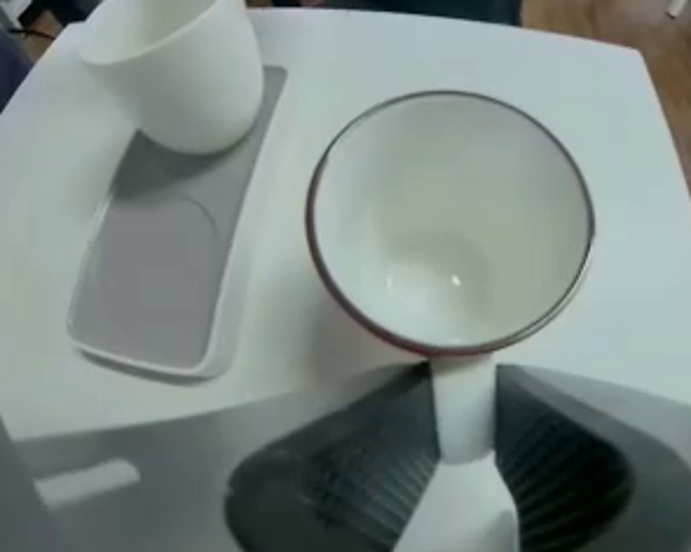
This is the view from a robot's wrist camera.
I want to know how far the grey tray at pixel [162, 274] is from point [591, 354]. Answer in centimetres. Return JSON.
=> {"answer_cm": 22}
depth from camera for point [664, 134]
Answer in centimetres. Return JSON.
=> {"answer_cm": 18}
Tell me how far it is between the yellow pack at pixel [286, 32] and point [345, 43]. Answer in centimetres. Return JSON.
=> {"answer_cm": null}
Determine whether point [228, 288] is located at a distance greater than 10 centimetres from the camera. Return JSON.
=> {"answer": true}
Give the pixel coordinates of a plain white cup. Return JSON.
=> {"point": [172, 50]}
